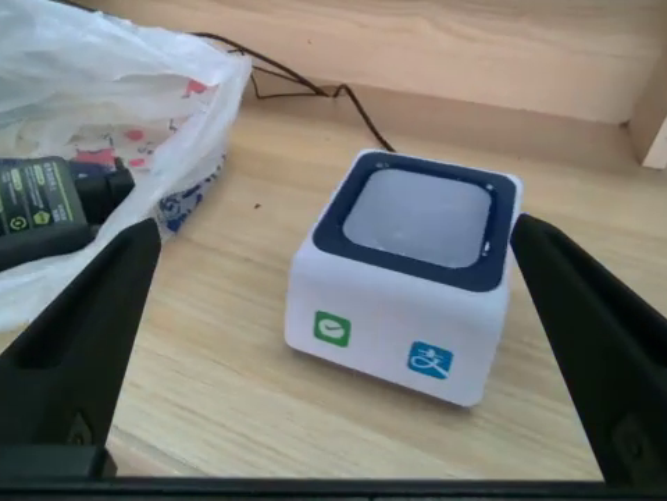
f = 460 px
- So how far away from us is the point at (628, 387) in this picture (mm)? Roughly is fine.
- 80 mm.
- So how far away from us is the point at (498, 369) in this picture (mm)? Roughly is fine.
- 241 mm.
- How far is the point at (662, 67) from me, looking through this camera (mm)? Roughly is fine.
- 453 mm.
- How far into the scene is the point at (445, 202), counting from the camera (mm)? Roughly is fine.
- 245 mm.
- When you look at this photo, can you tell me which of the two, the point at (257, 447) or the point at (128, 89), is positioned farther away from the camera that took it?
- The point at (128, 89).
